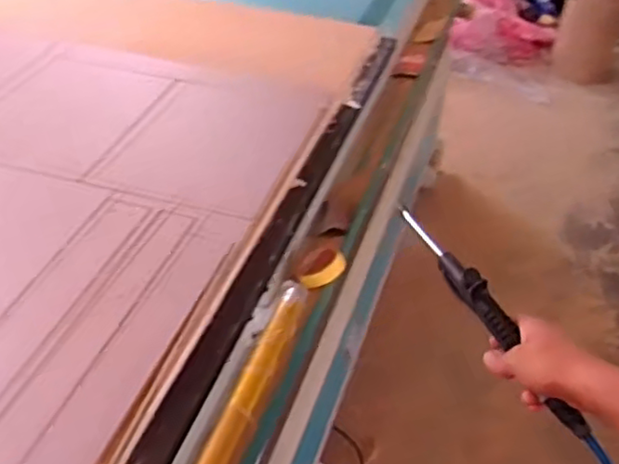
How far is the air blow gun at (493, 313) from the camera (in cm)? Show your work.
Edge pixels: (407, 210), (588, 437)
Real span ~ 29.5 cm
Span in the image = sqrt((588 - 407)**2 + (437 - 210)**2) = 290 px
Focal length ~ 660 px
Distance from the camera = focal length * real span / span in the image = 660 * 29.5 / 290 = 67.1 cm
